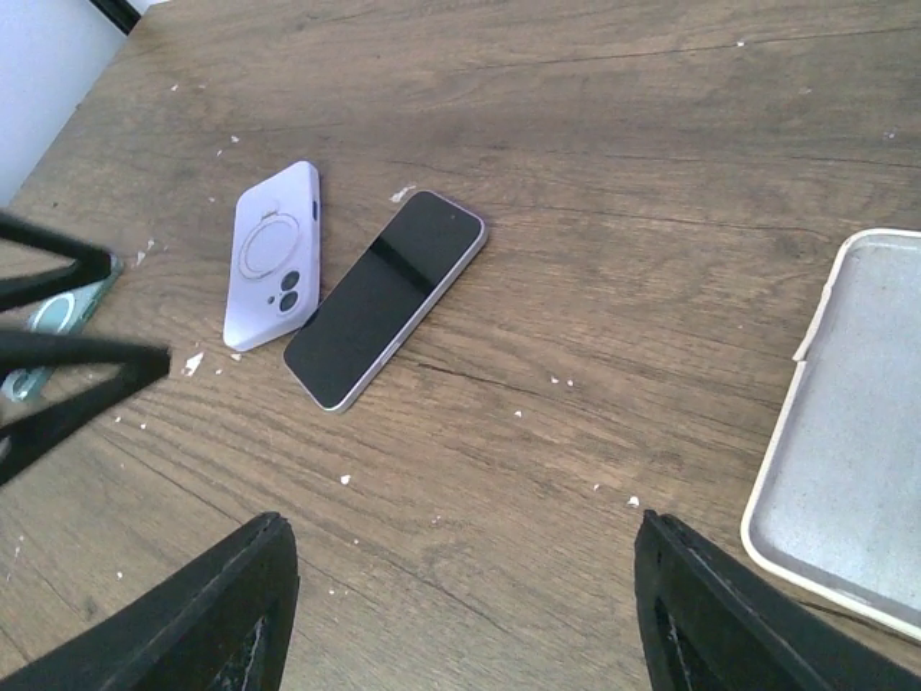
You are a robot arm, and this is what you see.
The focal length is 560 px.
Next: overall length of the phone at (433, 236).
Roughly 147 millimetres.
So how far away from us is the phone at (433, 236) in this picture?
Looks like 349 millimetres.
